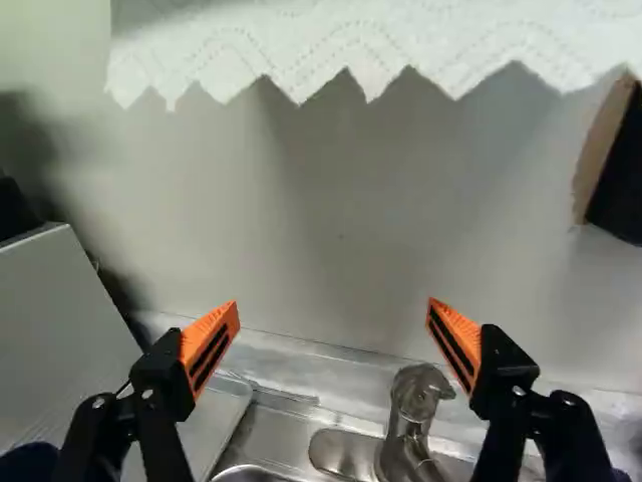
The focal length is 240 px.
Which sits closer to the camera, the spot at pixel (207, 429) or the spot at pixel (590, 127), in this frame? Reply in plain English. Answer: It looks like the spot at pixel (590, 127) is nearer.
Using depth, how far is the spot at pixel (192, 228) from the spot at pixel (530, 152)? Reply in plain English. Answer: approx 16.8 inches
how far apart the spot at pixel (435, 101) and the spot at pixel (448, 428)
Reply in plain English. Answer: 17.7 inches or so.
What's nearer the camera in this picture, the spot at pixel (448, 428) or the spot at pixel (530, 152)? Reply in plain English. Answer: The spot at pixel (530, 152) is in front.
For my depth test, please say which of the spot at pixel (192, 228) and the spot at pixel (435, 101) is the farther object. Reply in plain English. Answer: The spot at pixel (192, 228).
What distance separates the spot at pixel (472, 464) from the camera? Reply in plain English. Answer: The spot at pixel (472, 464) sits about 12.8 inches away.
